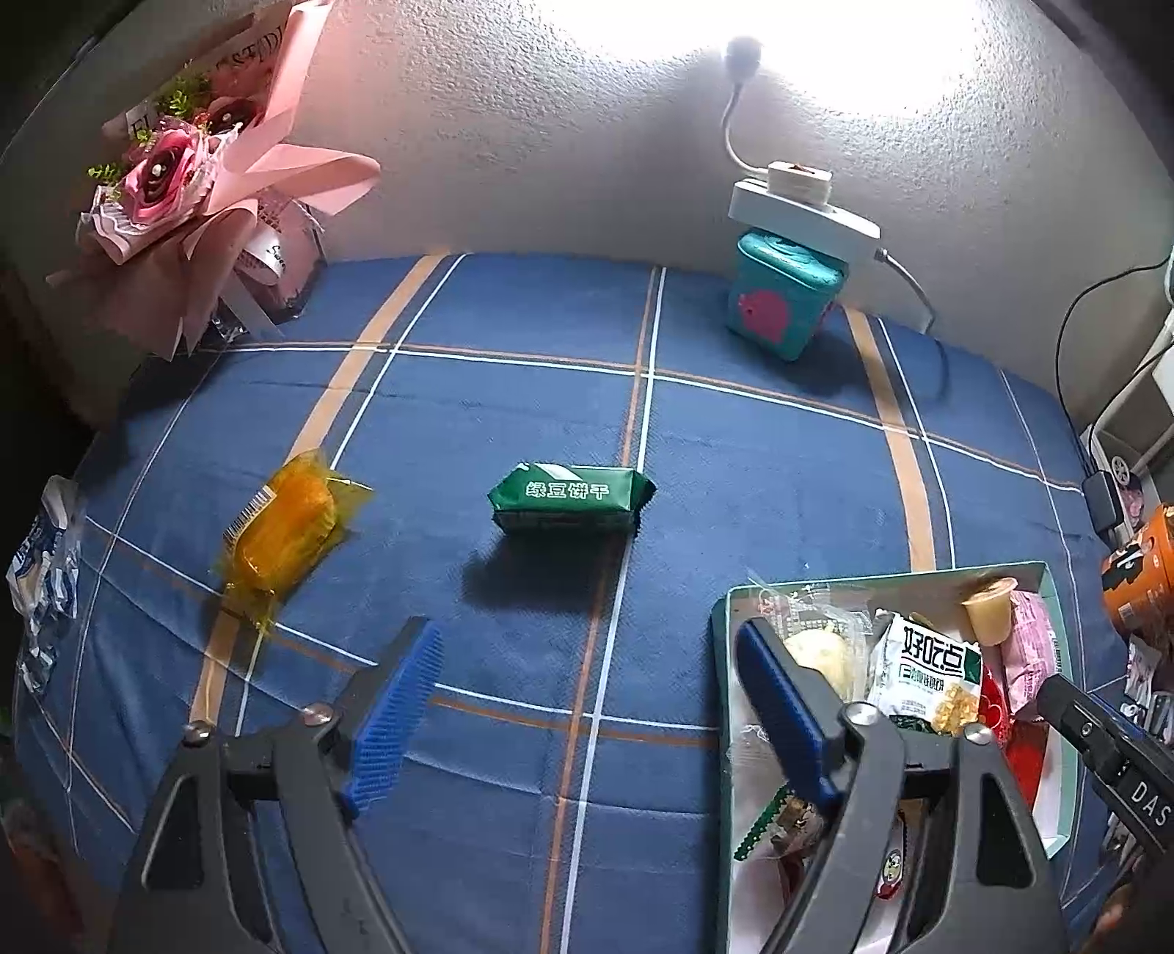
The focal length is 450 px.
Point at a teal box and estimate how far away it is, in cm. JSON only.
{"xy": [784, 289], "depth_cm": 27.7}
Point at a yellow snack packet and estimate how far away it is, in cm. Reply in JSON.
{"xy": [299, 514], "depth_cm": 21.8}
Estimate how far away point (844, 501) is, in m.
0.262
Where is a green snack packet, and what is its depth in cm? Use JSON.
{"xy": [536, 494], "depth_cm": 21.7}
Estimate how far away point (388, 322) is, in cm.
34.5
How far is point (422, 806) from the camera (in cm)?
17.5
